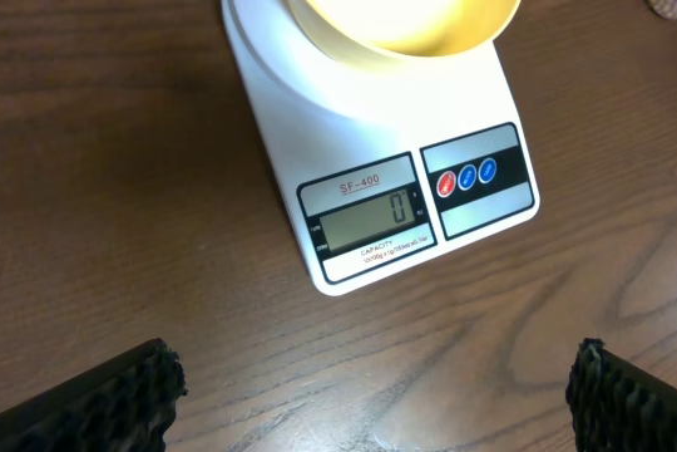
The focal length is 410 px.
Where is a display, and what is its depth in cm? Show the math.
Position in the image: (381, 214)
Edges: (325, 234), (411, 205)
Size in the image = √((411 - 325)² + (234 - 205)²) = 91 px
True size ≈ 5.1 cm
Distance = focal length × true size / size in the image = 410 × 5.1 / 91 = 23.0 cm
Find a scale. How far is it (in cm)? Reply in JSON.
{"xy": [395, 143], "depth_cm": 22.5}
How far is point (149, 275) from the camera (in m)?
0.205
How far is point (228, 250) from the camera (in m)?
0.217
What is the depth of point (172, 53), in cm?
21.8
